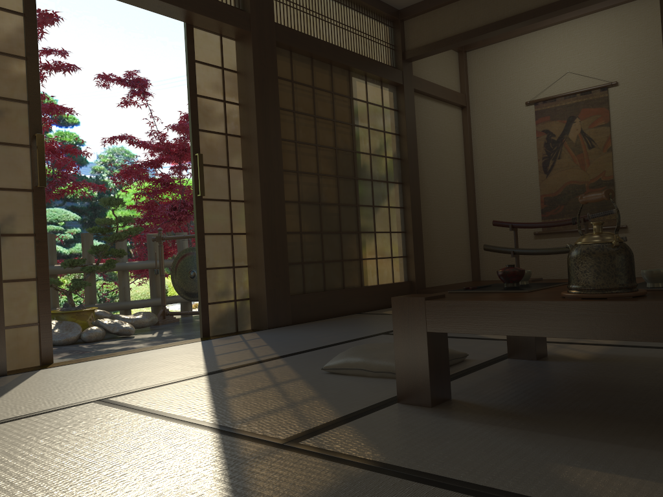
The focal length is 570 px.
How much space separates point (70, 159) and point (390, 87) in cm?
359

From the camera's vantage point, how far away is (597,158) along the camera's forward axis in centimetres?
598

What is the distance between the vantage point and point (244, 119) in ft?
14.3

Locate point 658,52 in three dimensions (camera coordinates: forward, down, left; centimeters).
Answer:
(561, -192, -319)

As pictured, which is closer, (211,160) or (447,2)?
(211,160)

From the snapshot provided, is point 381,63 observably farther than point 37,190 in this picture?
Yes

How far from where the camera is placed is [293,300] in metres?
4.53

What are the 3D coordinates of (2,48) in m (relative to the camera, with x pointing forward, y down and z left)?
(3.16, -1.10, 1.81)

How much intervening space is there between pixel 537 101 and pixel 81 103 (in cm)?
737

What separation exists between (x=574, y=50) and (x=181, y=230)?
5.36 m

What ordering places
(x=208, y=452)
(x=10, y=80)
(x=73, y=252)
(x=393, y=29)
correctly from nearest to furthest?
(x=208, y=452), (x=10, y=80), (x=393, y=29), (x=73, y=252)

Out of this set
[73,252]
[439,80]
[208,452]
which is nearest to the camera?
[208,452]

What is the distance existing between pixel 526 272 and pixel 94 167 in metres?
9.09

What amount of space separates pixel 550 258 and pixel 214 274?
12.9 ft

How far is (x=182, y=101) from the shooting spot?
35.0ft

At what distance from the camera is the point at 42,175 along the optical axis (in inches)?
127

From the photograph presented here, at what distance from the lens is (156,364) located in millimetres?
2960

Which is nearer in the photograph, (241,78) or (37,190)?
(37,190)

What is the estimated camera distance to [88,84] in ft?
32.2

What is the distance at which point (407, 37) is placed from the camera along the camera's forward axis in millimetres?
5884

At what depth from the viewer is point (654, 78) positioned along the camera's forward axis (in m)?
5.64

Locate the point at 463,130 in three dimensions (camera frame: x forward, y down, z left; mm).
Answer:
(6905, -1421, -1592)

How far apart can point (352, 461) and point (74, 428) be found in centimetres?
97
